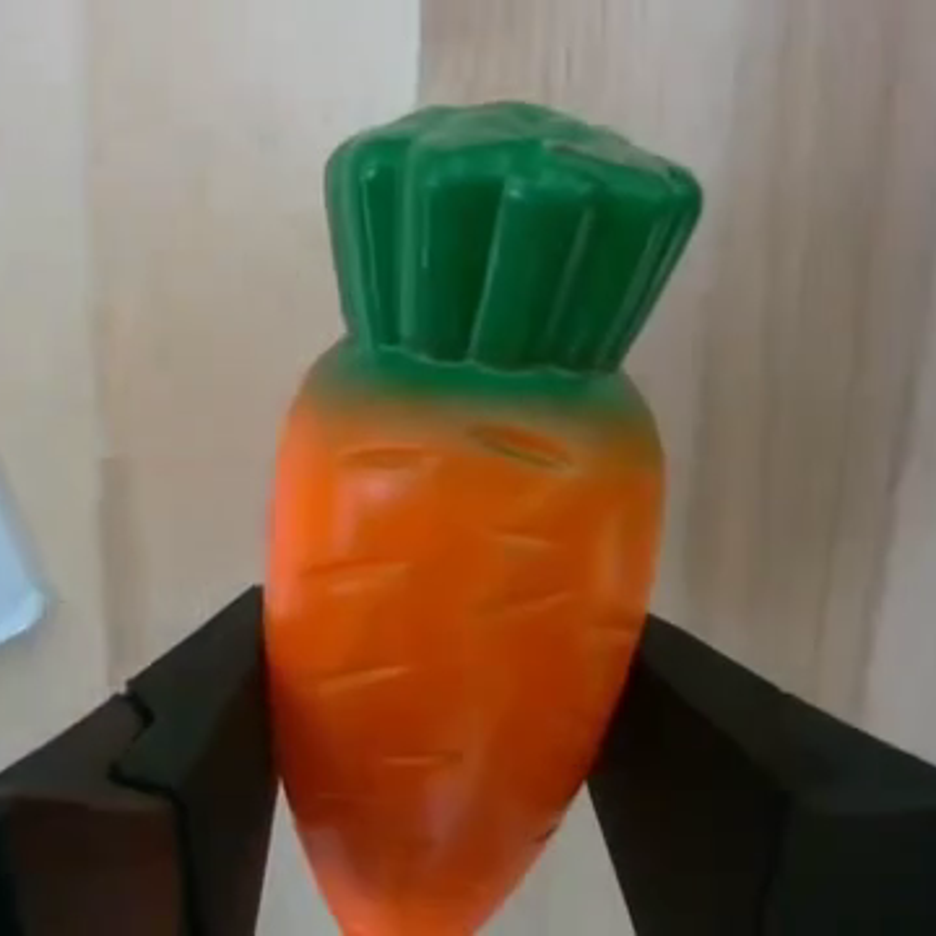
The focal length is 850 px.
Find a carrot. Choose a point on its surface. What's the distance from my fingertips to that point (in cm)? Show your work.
Where the fingertips would meet: pixel (423, 623), depth ≈ 11.0 cm
Carrot: pixel (466, 599), depth ≈ 7.3 cm
Forward = object depth - fingertip depth = 7.3 - 11.0 = -3.7 cm
Right of the fingertips ≈ 0.0 cm
Down from the fingertips ≈ -0.8 cm
Straight-line distance = sqrt(forward^2 + right^2 + down^2) = sqrt((-3.7)^2 + 0.0^2 + (-0.8)^2) = 3.8 cm
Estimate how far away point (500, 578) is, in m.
0.073
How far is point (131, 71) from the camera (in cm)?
14.8
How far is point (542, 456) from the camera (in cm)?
7.3
